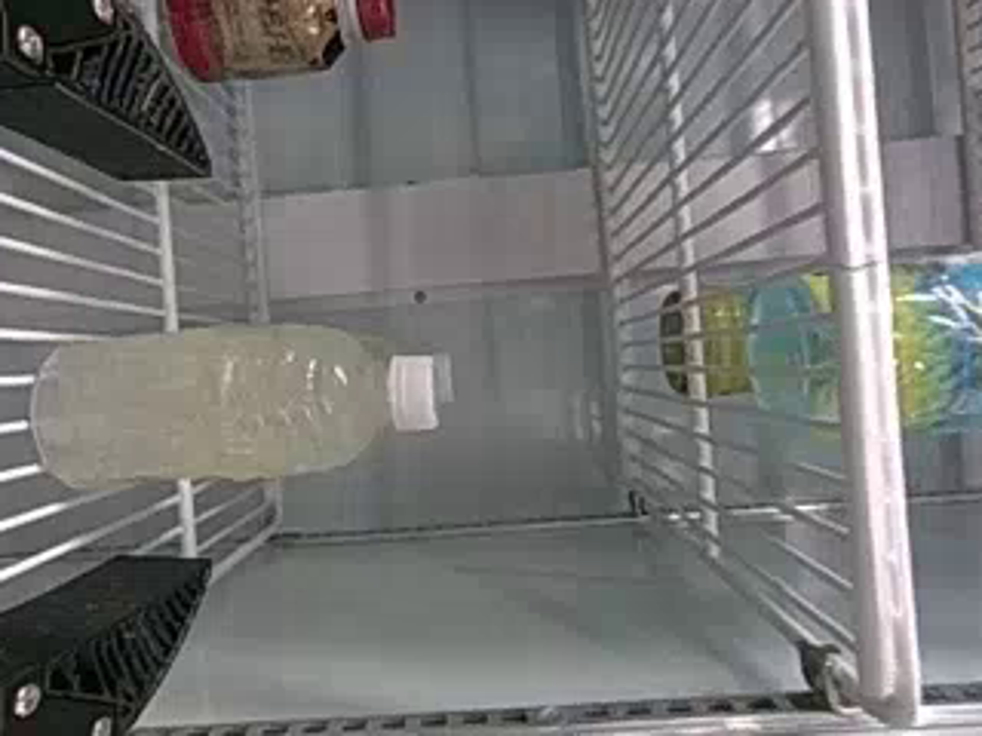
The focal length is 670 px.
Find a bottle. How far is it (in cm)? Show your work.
Position in the image: (237, 403)
Edge pixels: (31, 416), (448, 389)
Size in pixels = √((448 - 31)² + (416 - 389)²) = 418 px
Actual size ≈ 15.8 cm
Distance = focal length · actual size / size in pixels = 670 · 15.8 / 418 = 25.3 cm
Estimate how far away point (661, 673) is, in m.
0.262
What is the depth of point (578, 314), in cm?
54.3
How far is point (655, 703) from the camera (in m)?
0.235
